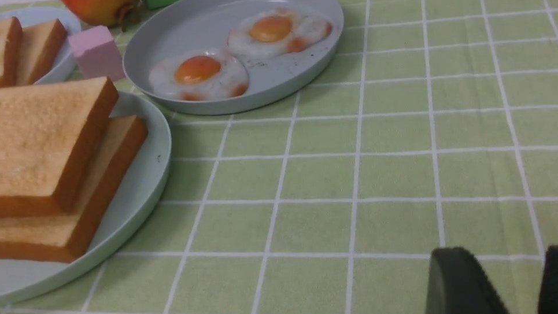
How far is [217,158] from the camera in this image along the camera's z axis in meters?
0.359

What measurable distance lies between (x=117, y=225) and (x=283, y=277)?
0.115m

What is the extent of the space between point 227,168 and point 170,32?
0.197m

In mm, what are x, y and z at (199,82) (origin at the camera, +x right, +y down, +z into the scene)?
(-62, -59, 416)

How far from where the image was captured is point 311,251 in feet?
0.949

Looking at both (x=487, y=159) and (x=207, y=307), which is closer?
(x=207, y=307)

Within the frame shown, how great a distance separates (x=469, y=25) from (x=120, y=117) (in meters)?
0.285

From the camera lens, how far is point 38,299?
11.83 inches

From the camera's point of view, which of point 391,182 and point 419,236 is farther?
point 391,182

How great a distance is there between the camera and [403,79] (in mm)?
384

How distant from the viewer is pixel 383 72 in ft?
1.294

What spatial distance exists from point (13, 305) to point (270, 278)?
0.147 m

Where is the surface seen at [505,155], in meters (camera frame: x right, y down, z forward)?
(0.136, -0.001, 0.313)

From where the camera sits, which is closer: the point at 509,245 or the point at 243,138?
the point at 509,245

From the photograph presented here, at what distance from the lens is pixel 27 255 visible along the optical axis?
0.317 m

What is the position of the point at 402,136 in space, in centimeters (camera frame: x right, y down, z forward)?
(8.1, -1.3, 34.1)

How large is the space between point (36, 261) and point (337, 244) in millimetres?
180

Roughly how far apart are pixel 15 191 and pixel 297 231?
16.1 cm

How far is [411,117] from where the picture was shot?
353mm

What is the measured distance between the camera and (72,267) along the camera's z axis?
0.961 feet

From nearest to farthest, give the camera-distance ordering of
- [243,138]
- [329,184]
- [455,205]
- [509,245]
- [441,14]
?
[509,245]
[455,205]
[329,184]
[243,138]
[441,14]

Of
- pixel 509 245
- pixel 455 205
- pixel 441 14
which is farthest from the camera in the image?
pixel 441 14

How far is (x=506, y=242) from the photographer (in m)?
0.270
